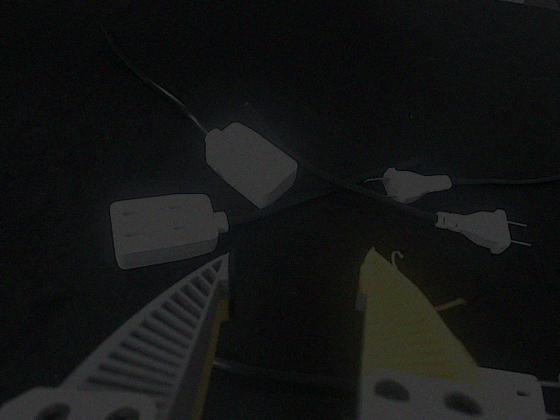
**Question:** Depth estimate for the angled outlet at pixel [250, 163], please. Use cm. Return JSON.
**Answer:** {"value_cm": 21.9}

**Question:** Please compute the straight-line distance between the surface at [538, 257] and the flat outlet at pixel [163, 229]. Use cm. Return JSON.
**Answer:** {"value_cm": 20.4}

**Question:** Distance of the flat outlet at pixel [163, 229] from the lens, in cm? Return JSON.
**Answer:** {"value_cm": 19.0}

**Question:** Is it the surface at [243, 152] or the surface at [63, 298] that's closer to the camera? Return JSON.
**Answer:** {"value": "surface at [63, 298]"}

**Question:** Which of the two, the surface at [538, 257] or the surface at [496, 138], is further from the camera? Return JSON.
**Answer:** {"value": "surface at [496, 138]"}

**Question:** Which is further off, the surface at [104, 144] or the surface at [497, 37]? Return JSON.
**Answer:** {"value": "surface at [497, 37]"}

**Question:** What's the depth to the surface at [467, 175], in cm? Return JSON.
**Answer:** {"value_cm": 25.8}

